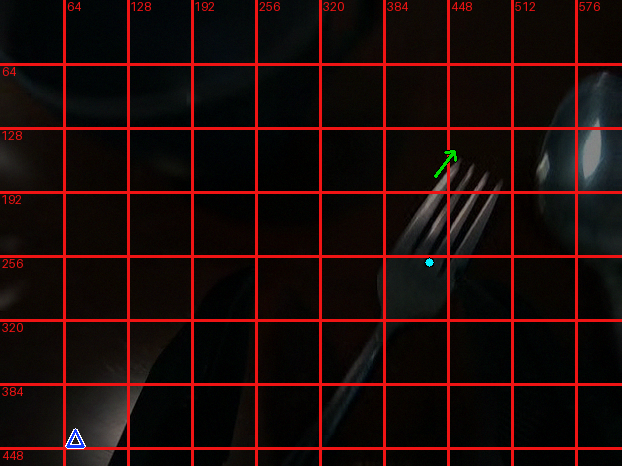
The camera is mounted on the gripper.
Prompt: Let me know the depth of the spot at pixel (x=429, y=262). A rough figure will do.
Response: 133 millimeters.

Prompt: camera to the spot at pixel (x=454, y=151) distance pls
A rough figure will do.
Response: 151 millimeters.

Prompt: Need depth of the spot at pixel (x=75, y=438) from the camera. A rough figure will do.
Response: 120 millimeters.

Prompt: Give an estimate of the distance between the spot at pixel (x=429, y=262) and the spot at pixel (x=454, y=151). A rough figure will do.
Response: 47 millimeters.

